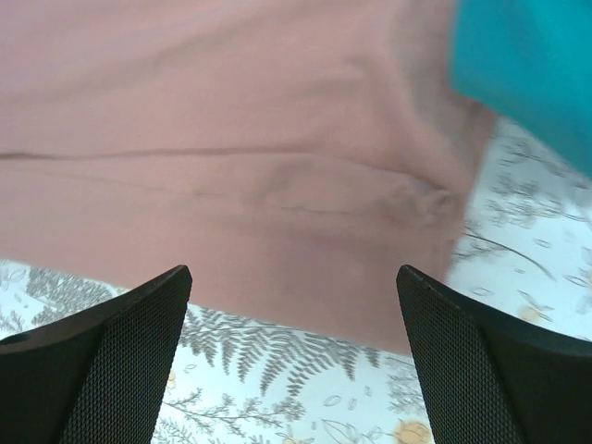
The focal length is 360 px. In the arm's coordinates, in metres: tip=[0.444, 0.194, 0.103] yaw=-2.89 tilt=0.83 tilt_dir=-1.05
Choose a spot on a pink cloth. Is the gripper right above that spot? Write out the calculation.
Pink cloth: pixel (284, 147)
Going straight down, the gripper lands at: (333, 244)
Offset right in the picture ≈ -0.032 m
Offset up in the picture ≈ 0.063 m
Picture right, in the arm's axes = (cos(yaw), sin(yaw)) = (cos(-2.89), sin(-2.89)) = (-0.969, -0.249)
Picture up, in the arm's axes = (-sin(yaw), cos(yaw)) = (0.249, -0.969)
Move = offset right · picture right + offset up · picture up = -0.032 · (-0.969, -0.249) + 0.063 · (0.249, -0.969) = (0.047, -0.053) m
Target = tip + move = (0.444, 0.194) + (0.047, -0.053) = (0.491, 0.141) m
Length of the move = √(0.047² + (-0.053)²) = 0.071 m
Lined up (within 0.02 m)? 0.071 ≥ 0.02, so no
